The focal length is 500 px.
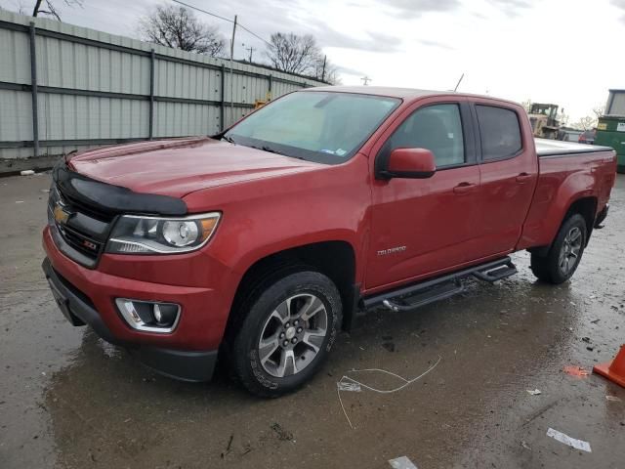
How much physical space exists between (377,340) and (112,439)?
203cm

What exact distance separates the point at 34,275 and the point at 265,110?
2544 millimetres

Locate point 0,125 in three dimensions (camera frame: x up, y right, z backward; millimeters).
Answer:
(1984, -5684, -9148)

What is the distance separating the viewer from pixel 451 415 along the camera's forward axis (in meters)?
2.99

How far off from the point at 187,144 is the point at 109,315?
160 cm

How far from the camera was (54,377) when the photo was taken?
3006 mm

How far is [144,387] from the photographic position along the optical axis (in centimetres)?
300

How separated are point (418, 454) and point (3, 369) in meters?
2.47

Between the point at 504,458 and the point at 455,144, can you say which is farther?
the point at 455,144

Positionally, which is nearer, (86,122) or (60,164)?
(60,164)

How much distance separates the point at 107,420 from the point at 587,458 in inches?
102

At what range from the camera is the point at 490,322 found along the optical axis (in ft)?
14.5

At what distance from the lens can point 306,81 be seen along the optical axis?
64.2 ft

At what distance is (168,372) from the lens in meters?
2.57

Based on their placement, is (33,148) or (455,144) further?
(33,148)

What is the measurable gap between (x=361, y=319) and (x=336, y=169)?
5.66 ft

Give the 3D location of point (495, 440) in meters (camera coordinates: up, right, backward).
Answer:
(-1.14, 1.02, -2.79)

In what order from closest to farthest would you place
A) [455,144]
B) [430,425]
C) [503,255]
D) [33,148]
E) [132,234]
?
[132,234] → [430,425] → [455,144] → [503,255] → [33,148]

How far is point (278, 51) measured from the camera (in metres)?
71.6

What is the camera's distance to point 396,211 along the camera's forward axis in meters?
3.24

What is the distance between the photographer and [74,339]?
11.3 feet

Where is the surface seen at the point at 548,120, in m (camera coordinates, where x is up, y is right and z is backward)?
(7.18, 14.87, -31.67)

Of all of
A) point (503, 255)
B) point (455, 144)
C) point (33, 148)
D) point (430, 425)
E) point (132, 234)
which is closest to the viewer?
point (132, 234)
